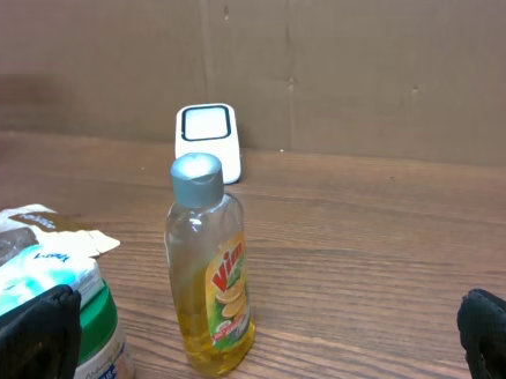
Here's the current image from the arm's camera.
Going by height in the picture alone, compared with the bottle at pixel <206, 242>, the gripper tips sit lower.
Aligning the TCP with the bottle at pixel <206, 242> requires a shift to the left.
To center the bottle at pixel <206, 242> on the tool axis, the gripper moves 4.8 cm left and 6.8 cm down.
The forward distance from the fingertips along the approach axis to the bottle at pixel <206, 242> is 12.3 cm.
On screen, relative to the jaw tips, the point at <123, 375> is lower.
